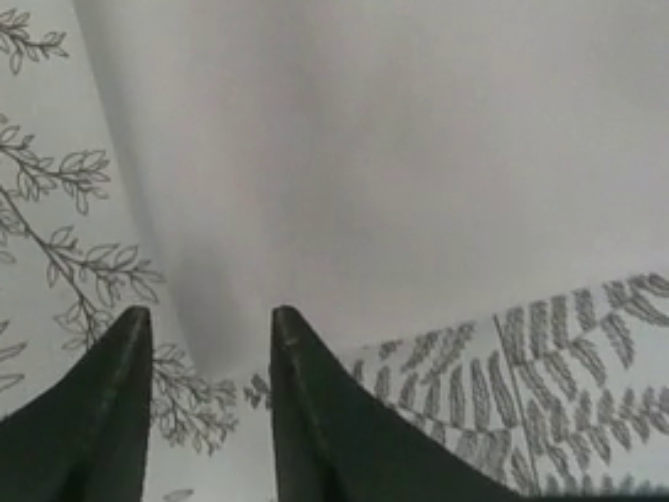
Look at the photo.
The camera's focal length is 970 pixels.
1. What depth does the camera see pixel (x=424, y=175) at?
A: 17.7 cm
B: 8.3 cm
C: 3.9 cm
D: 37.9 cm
A
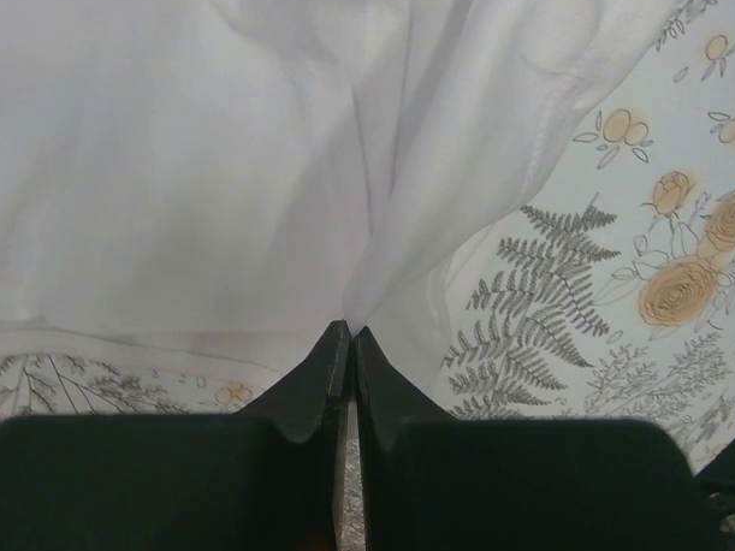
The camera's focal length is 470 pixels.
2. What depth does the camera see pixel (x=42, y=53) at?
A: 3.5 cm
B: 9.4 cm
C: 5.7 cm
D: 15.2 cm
D
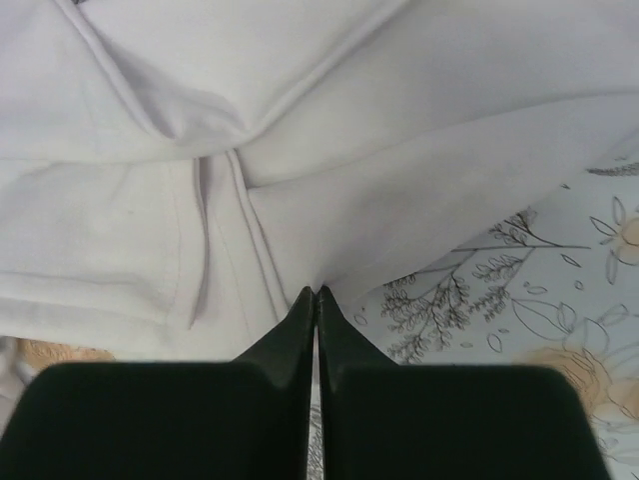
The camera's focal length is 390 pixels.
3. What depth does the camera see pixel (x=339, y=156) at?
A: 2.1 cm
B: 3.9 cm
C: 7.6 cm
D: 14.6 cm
D
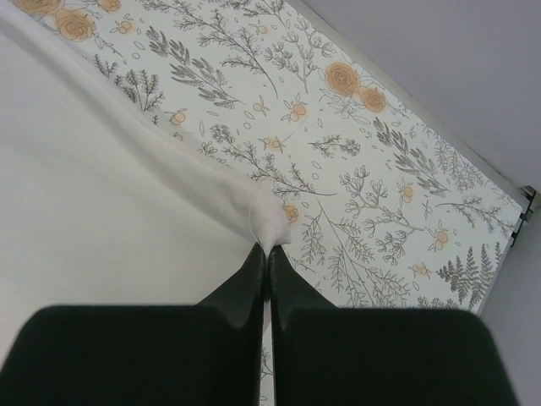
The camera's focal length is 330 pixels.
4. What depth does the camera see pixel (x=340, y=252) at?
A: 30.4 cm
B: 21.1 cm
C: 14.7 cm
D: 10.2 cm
A
